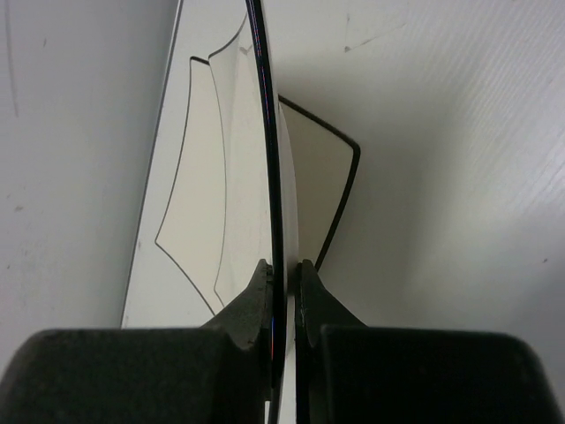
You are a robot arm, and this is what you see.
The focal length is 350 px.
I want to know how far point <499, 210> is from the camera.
16.7 centimeters or so.
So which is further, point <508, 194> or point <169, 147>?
It's point <169, 147>.
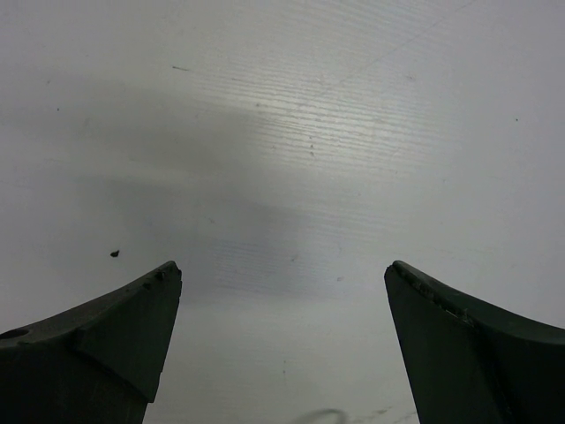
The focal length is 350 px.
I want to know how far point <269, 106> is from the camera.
22.1 centimeters or so.
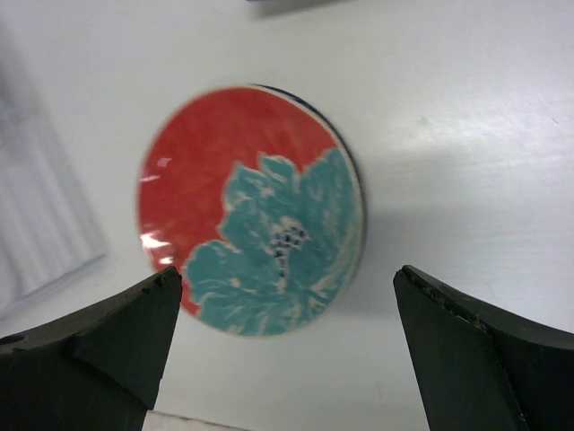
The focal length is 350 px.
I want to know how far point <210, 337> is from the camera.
36.6 centimeters or so.
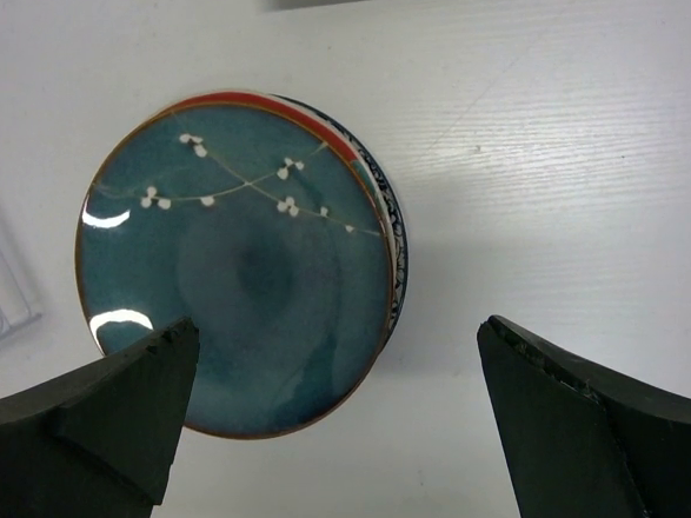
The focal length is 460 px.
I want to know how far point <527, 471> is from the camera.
11.2 centimeters or so.
